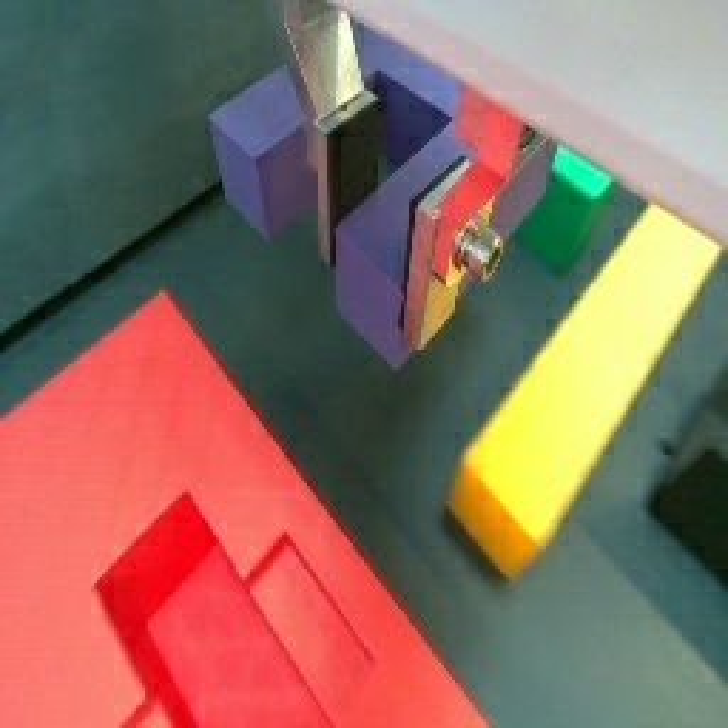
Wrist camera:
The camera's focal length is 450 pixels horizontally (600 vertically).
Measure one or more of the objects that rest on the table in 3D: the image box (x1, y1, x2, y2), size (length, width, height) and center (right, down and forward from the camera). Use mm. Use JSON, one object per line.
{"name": "yellow rectangular block", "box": [449, 208, 719, 577], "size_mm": [170, 38, 37], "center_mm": [110, 4, 219]}

